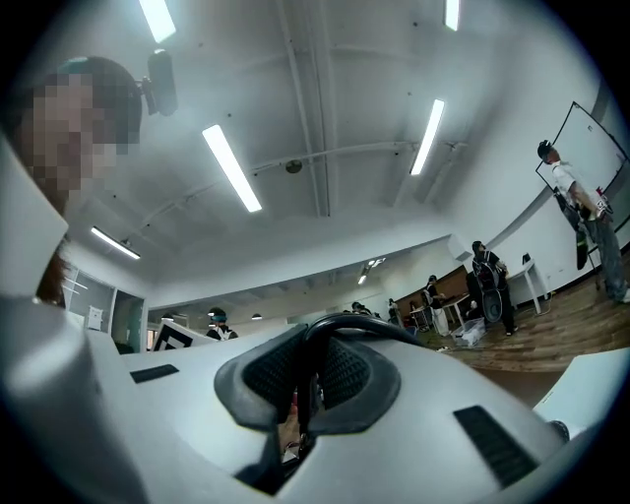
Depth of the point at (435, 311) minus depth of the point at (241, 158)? approximately 0.92 m
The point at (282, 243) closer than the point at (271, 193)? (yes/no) no
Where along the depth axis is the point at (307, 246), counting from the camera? approximately 3.15 m
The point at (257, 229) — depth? approximately 3.49 m
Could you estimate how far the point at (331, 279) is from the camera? approximately 5.90 m
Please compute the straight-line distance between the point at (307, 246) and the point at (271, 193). approximately 1.32 m
